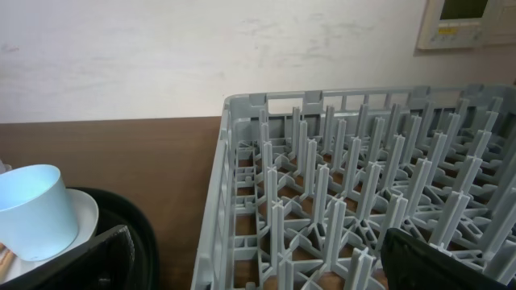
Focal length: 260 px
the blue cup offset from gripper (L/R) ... Left: 21.3 centimetres
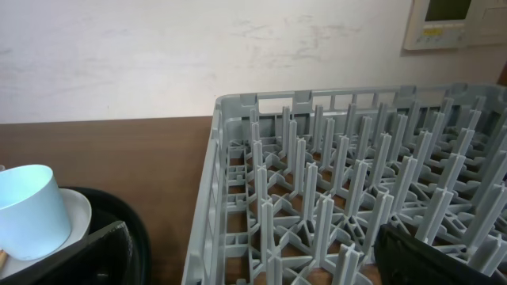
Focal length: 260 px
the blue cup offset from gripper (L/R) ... Left: 21.6 centimetres
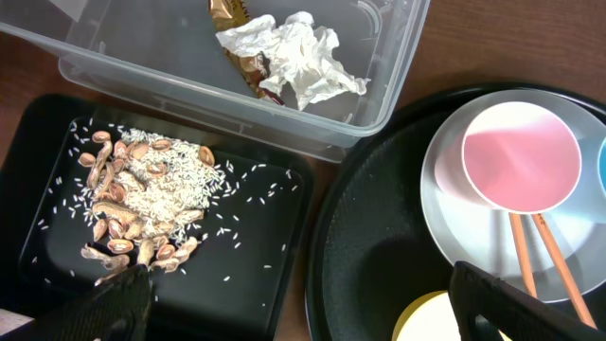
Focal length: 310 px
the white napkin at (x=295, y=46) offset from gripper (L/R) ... Left: 0.7 centimetres
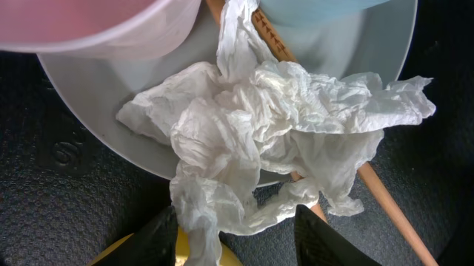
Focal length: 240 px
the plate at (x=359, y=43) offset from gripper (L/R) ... Right: 7.4 centimetres
